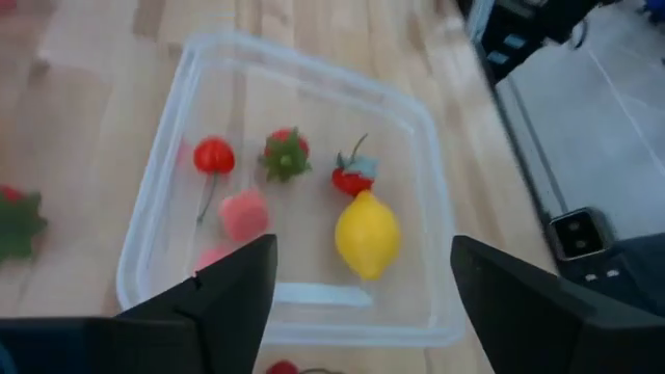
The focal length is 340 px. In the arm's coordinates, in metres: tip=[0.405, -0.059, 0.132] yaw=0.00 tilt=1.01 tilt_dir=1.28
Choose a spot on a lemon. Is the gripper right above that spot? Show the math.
Lemon: at (368, 235)
Where the gripper would land: (269, 326)
Offset right in the picture ≈ 0.047 m
Offset up in the picture ≈ 0.050 m
Picture right, in the arm's axes = (cos(yaw), sin(yaw)) = (cos(0.00), sin(0.00)) = (1.000, 0.000)
Picture up, in the arm's axes = (-sin(yaw), cos(yaw)) = (0.000, 1.000)
Move = offset right × picture right + offset up × picture up = 0.047 × (1.000, 0.000) + 0.050 × (0.000, 1.000) = (0.047, 0.050) m
New position = tip + move = (0.405, -0.059) + (0.047, 0.050) = (0.452, -0.009) m
Length of the move = √(0.047² + 0.050²) = 0.069 m
Lined up (within 0.02 m)? 0.069 ≥ 0.02, so no
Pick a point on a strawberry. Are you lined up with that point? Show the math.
Strawberry: at (283, 160)
Where the gripper would land: (269, 326)
Offset right in the picture ≈ -0.012 m (measured parallel to the ground, though from here the point appears right of the landing spot)
Offset up in the picture ≈ 0.094 m
Picture right, in the arm's axes = (cos(yaw), sin(yaw)) = (cos(0.00), sin(0.00)) = (1.000, 0.000)
Picture up, in the arm's axes = (-sin(yaw), cos(yaw)) = (0.000, 1.000)
Move = offset right × picture right + offset up × picture up = -0.012 × (1.000, 0.000) + 0.094 × (0.000, 1.000) = (-0.012, 0.094) m
New position = tip + move = (0.405, -0.059) + (-0.012, 0.094) = (0.393, 0.035) m
Length of the move = √((-0.012)² + 0.094²) = 0.095 m
Lined up (within 0.02 m)? 0.095 ≥ 0.02, so no
